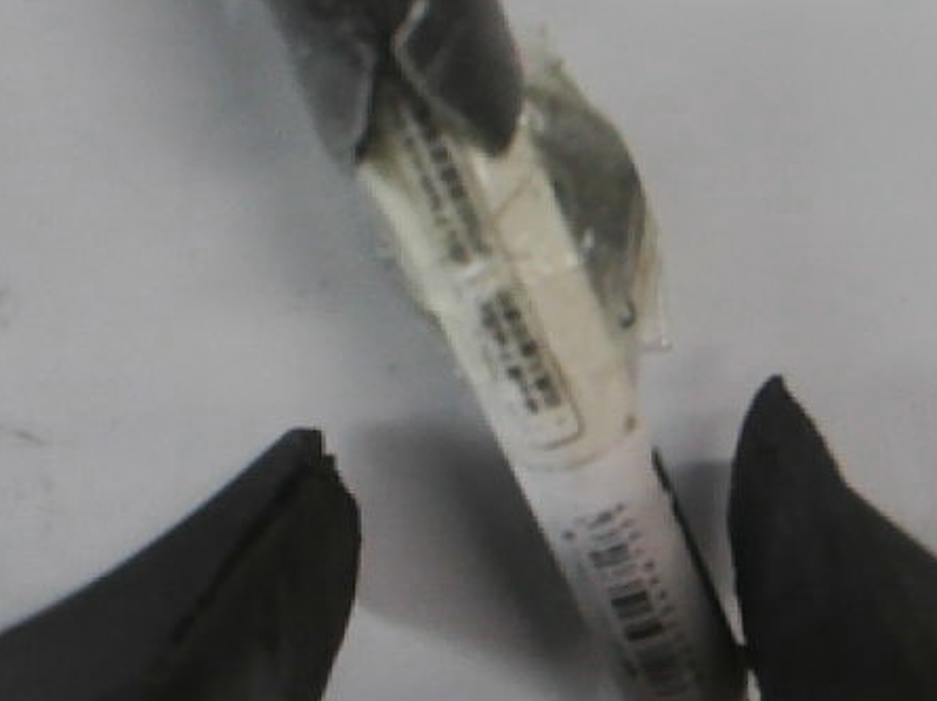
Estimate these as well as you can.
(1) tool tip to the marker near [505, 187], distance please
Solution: ~0.046 m
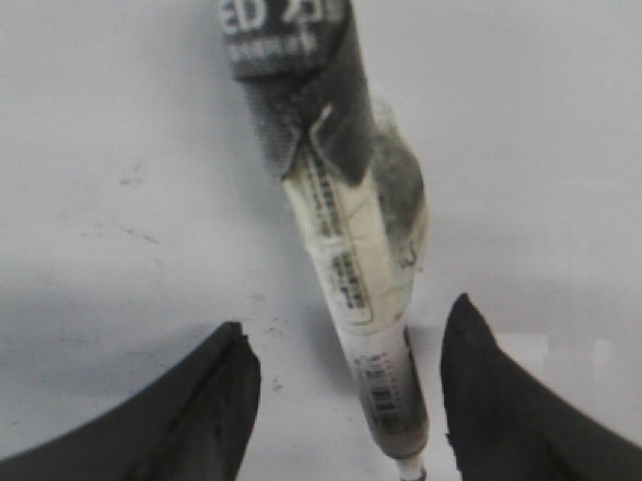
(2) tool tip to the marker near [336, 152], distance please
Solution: ~0.056 m
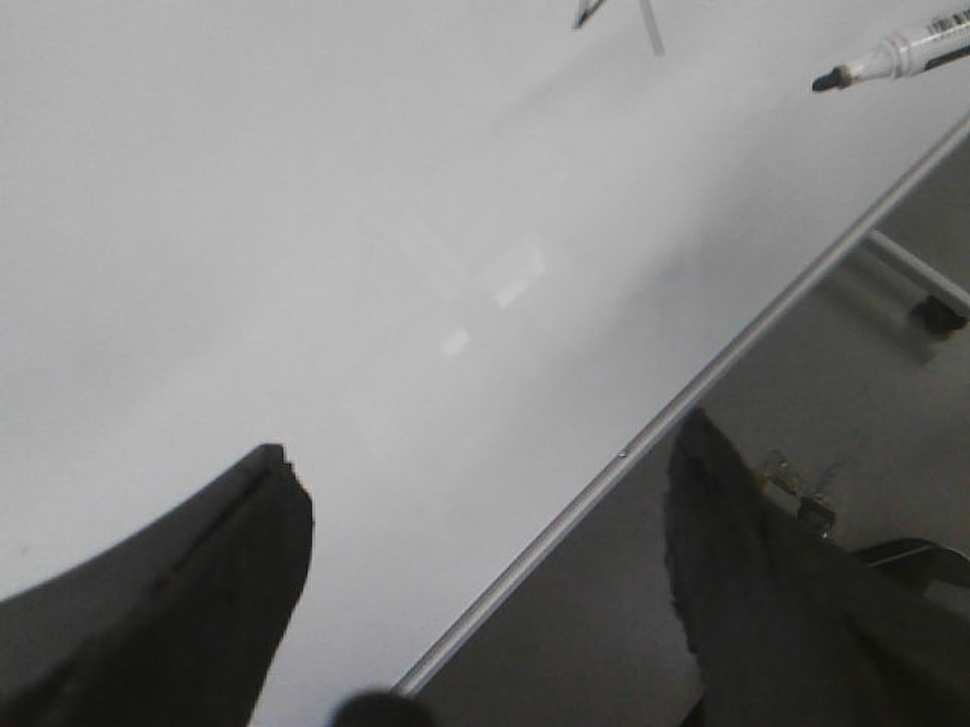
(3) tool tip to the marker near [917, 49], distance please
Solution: ~0.207 m
